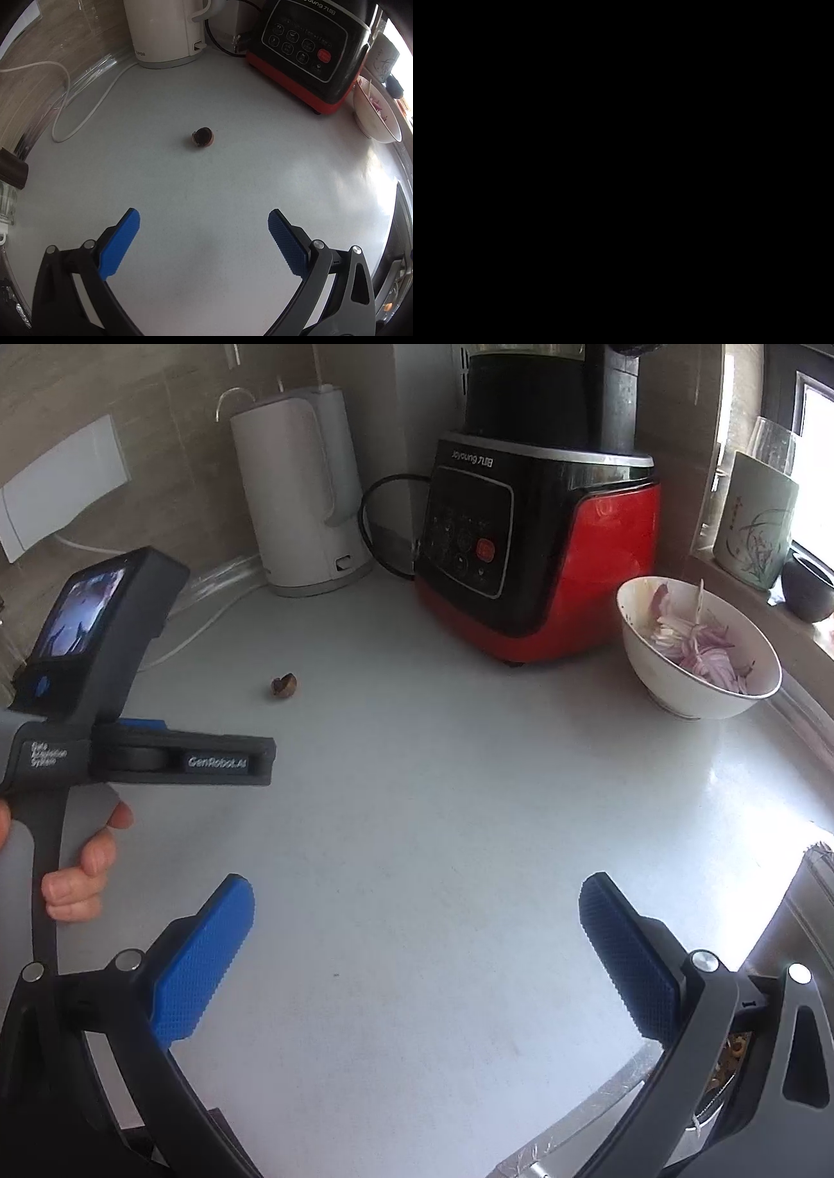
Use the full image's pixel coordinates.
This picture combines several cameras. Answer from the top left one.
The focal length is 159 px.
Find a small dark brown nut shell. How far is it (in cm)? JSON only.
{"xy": [203, 136], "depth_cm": 17.4}
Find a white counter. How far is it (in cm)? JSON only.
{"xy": [181, 194], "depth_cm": 16.5}
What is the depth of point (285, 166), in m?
0.175
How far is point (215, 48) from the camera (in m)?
0.270
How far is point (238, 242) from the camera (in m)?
0.146
